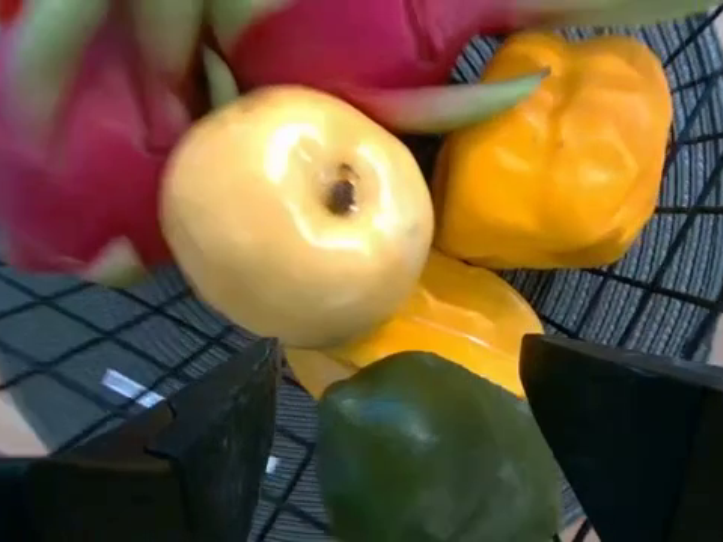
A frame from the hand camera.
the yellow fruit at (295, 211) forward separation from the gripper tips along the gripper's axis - 0.022 m
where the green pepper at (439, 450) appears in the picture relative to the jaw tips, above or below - below
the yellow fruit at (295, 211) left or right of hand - left
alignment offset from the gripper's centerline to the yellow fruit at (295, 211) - left 0.026 m, up 0.028 m
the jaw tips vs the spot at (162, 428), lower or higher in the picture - higher
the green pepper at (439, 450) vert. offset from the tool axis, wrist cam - down 0.022 m
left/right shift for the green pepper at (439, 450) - right 0.008 m
